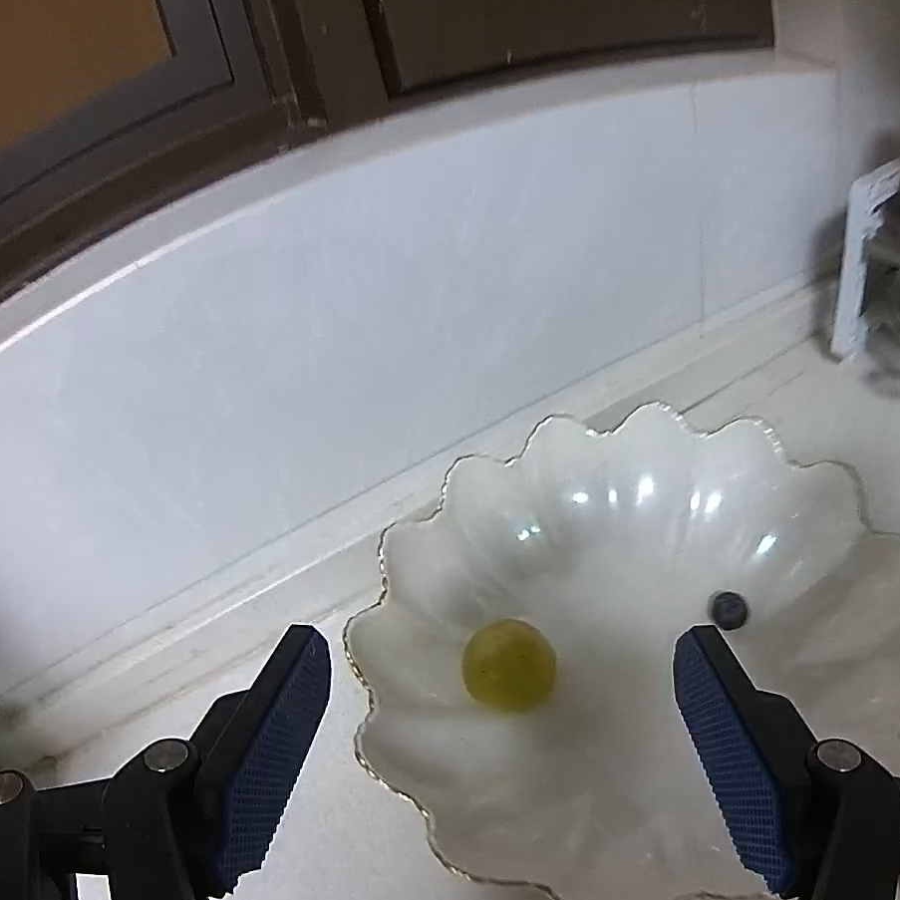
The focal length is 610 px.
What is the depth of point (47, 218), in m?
0.28
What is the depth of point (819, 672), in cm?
27.5
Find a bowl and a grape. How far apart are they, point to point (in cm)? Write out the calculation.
Bowl: at (858, 697), depth ≈ 24.5 cm
Grape: at (509, 664), depth ≈ 28.5 cm
Difference across the image ≈ 16.9 cm
Depth difference = 28.5 − 24.5 = 4.0 cm
Distance = √(difference across the image² + depth difference²) = √(16.9² + 4.0²) = 17.4 cm
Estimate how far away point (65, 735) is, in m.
0.32
